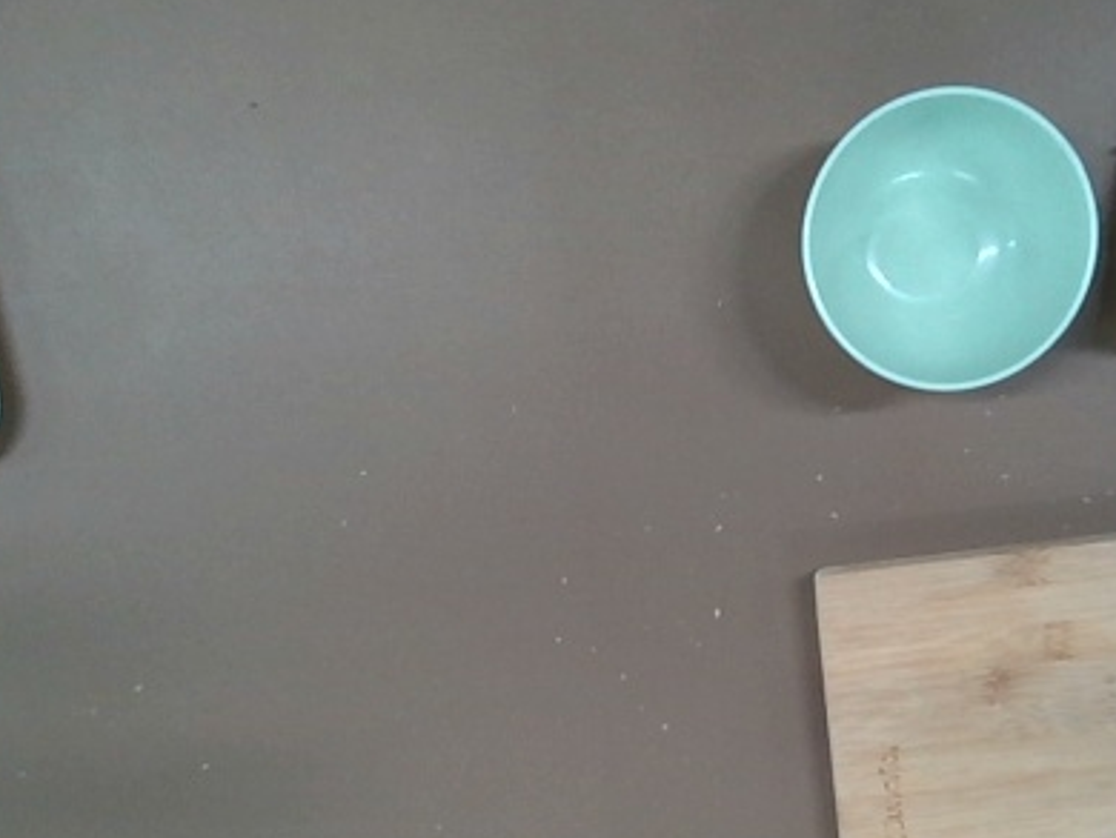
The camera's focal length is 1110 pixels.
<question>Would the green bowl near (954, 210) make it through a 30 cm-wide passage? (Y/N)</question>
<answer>Y</answer>
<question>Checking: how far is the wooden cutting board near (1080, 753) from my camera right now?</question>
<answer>I'd estimate 52.5 cm.</answer>
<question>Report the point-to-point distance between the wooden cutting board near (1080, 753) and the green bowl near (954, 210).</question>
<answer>It's about 25.9 cm.</answer>
